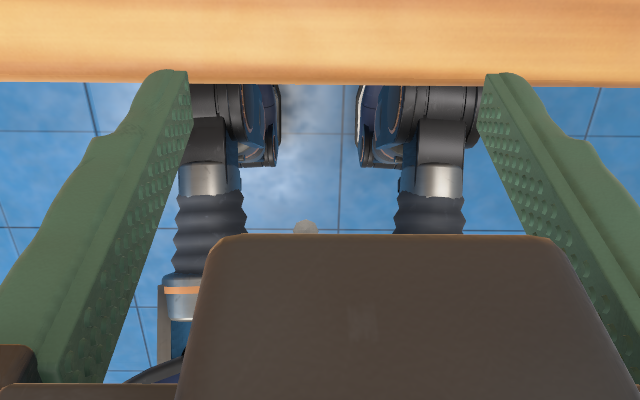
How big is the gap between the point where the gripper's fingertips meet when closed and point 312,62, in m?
0.14

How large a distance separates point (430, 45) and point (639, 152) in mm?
1125

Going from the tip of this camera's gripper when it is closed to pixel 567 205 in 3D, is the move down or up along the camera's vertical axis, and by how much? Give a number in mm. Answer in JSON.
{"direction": "down", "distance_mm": 29}

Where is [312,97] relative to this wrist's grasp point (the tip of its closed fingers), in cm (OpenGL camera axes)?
(-1.9, 17.2, -99.1)

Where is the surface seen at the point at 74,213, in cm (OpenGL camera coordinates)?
(-4.4, -0.2, -10.6)

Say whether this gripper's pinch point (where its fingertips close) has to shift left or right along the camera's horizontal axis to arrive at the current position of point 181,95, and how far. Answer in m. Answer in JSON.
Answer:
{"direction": "left", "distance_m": 0.040}

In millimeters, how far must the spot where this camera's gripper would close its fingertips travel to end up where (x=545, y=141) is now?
60

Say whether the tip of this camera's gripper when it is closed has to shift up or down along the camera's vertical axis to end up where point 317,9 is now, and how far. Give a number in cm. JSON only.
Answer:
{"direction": "up", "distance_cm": 6.2}

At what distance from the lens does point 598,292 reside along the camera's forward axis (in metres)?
0.10

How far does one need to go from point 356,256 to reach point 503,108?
11.0 cm

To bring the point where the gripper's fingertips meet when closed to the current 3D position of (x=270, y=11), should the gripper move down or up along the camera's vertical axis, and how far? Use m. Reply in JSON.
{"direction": "up", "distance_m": 0.061}

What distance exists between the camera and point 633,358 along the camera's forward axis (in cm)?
8.7

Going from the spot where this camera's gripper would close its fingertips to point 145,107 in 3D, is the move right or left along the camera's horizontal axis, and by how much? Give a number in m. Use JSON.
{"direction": "left", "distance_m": 0.046}

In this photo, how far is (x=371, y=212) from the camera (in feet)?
4.33

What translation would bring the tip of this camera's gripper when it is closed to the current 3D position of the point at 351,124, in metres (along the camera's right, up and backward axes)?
(0.059, 0.124, -1.026)

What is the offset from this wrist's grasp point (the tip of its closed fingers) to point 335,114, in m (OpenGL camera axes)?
(0.026, 0.142, -1.013)

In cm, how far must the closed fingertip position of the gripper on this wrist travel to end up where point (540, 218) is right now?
6.8

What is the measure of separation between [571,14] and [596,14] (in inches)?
0.47

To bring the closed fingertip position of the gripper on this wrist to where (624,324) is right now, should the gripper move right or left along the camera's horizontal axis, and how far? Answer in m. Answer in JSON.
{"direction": "right", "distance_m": 0.041}

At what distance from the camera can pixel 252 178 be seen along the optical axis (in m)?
1.27
